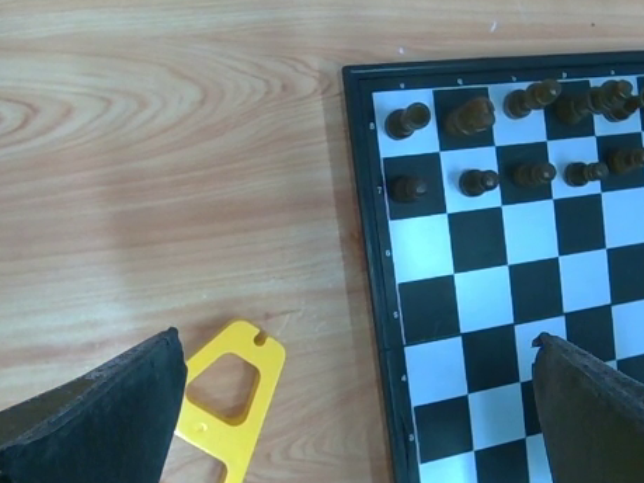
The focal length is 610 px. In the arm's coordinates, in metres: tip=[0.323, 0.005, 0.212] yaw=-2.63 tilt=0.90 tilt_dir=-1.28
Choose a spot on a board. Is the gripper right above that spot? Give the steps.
Board: at (632, 264)
Going straight down, the gripper lands at: (264, 298)
Error right in the picture ≈ 0.233 m
Error up in the picture ≈ 0.021 m
Picture right, in the arm's axes = (cos(yaw), sin(yaw)) = (cos(-2.63), sin(-2.63)) = (-0.872, -0.490)
Picture up, in the arm's axes = (-sin(yaw), cos(yaw)) = (0.490, -0.872)
Move = error right × picture right + error up × picture up = 0.233 × (-0.872, -0.490) + 0.021 × (0.490, -0.872) = (-0.193, -0.132) m
Target = tip + move = (0.323, 0.005) + (-0.193, -0.132) = (0.130, -0.127) m
Distance to move = √((-0.193)² + (-0.132)²) = 0.234 m
Lined up (within 0.02 m)? 0.234 ≥ 0.02, so no
